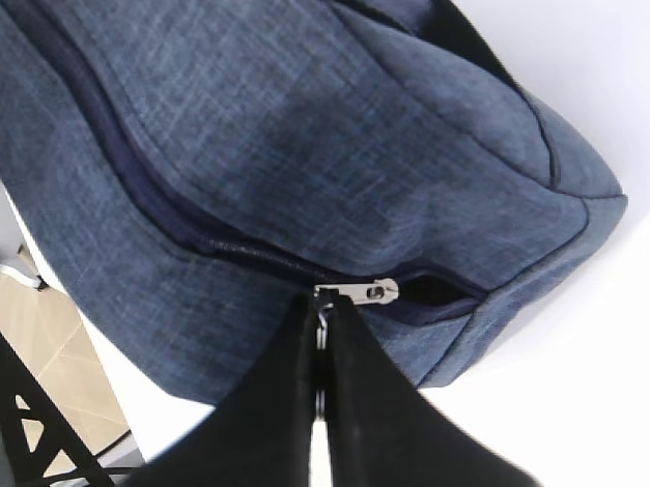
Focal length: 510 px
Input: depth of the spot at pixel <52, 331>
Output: 175.0 centimeters
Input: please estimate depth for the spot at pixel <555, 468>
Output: 24.9 centimeters
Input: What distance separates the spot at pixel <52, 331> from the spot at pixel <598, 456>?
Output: 184.9 centimeters
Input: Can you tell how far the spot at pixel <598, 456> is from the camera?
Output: 24.0 centimeters
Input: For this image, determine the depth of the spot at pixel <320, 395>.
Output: 11.2 centimeters
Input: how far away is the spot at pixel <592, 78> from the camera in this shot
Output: 25.1 centimeters
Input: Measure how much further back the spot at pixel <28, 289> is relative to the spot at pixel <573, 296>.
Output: 158.3 centimeters
